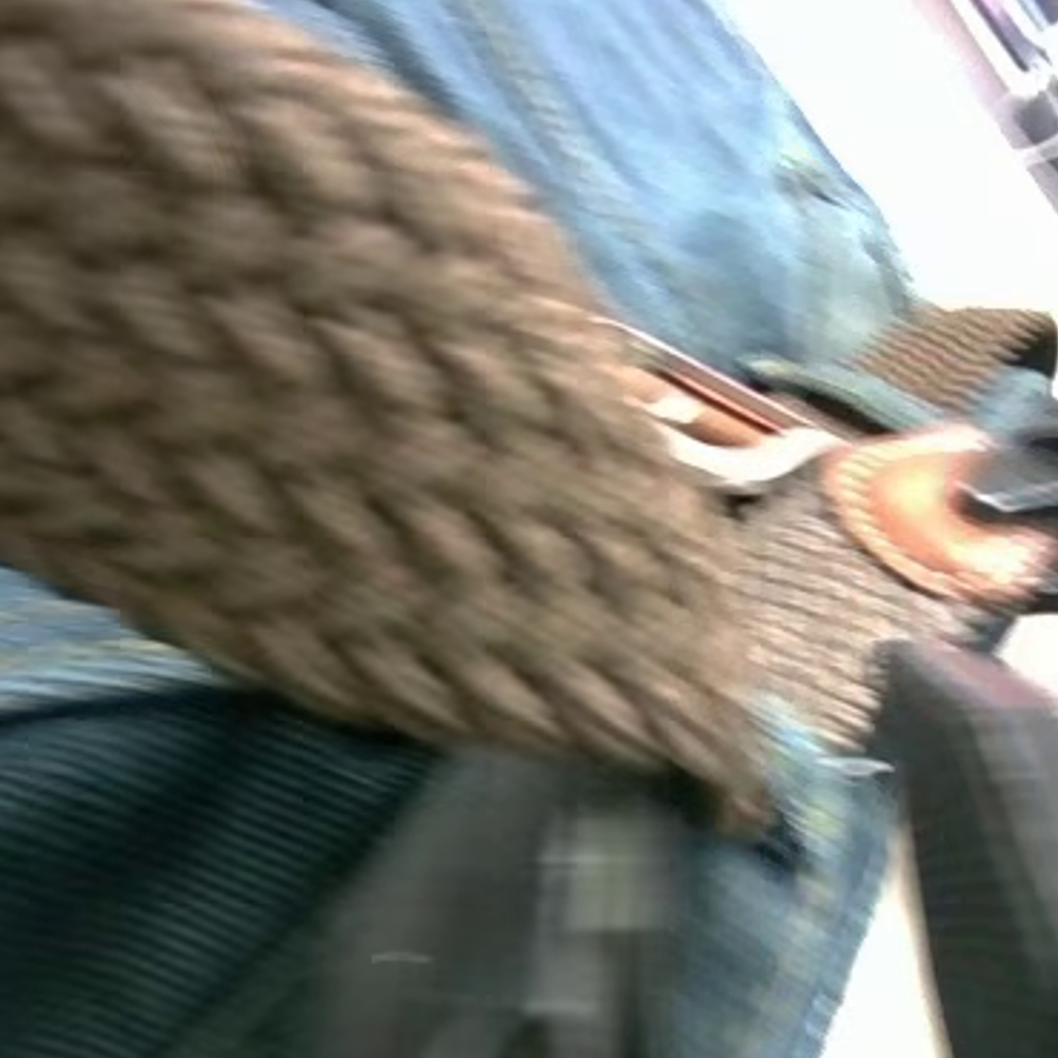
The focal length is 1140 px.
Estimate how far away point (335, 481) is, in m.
0.06
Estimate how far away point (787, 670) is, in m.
0.14
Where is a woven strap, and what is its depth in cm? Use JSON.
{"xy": [138, 295], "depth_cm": 5.8}
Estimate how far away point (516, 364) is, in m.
0.06
